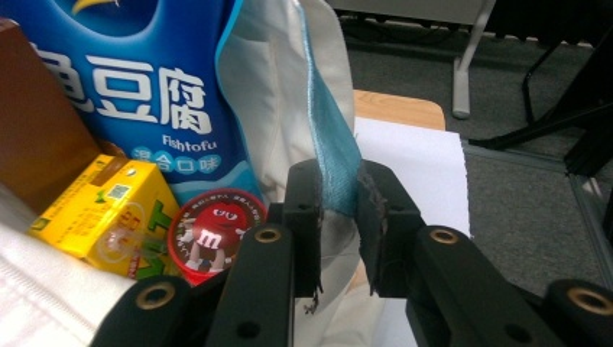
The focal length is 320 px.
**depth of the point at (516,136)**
about 1160 mm

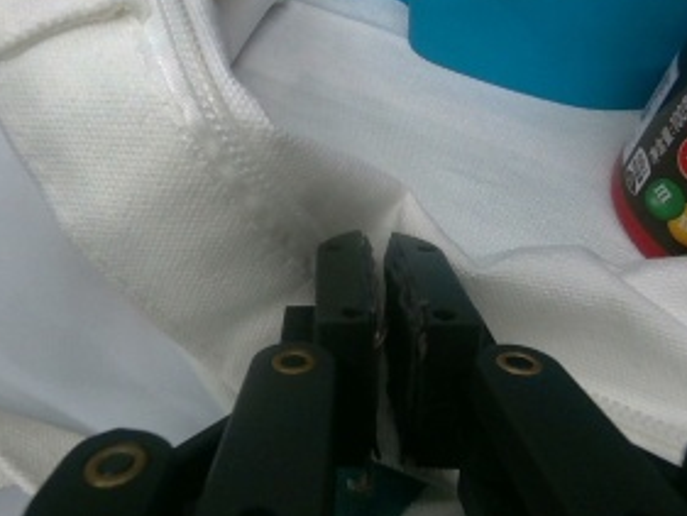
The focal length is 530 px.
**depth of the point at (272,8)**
about 186 mm

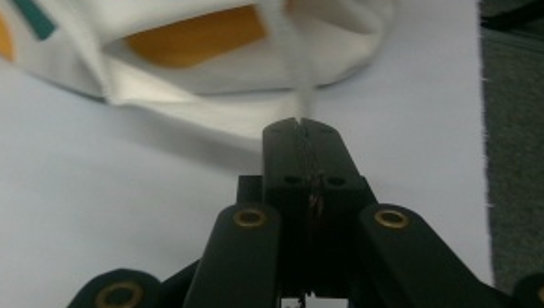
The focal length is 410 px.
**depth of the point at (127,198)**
about 196 mm

